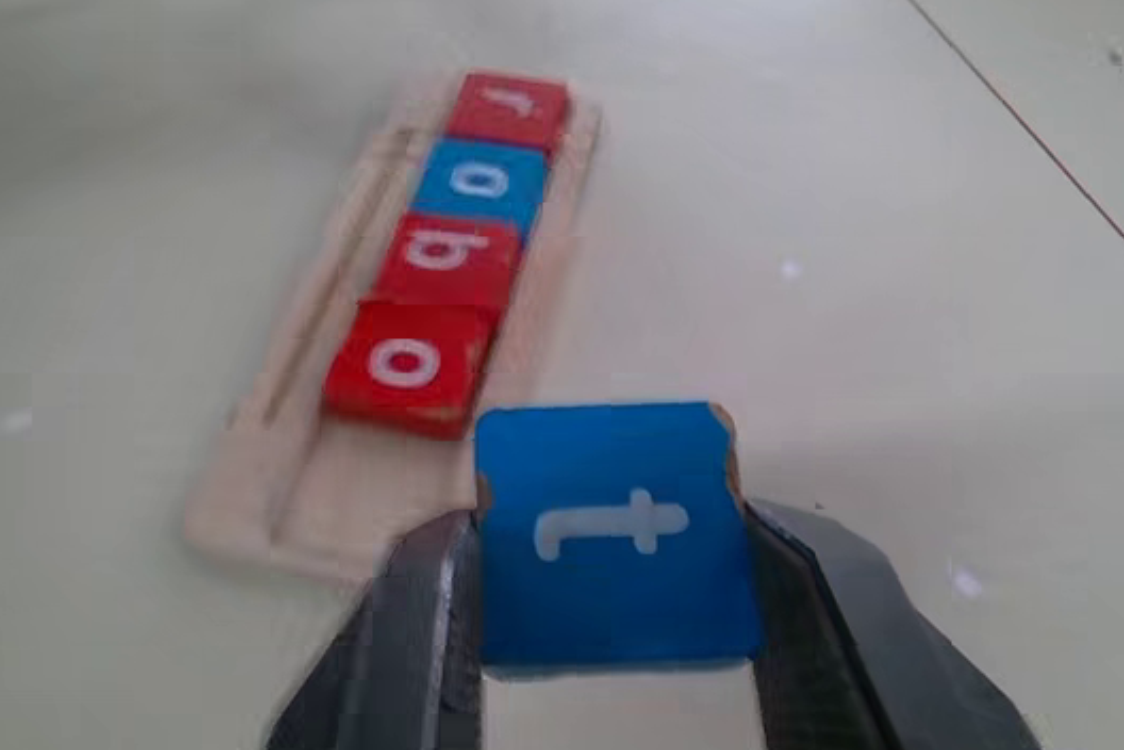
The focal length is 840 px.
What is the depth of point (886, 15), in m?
0.293
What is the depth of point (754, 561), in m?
0.095
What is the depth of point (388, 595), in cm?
7.6
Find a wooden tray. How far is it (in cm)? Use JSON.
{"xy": [303, 491], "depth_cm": 18.1}
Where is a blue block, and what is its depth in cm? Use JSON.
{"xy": [473, 177], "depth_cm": 22.8}
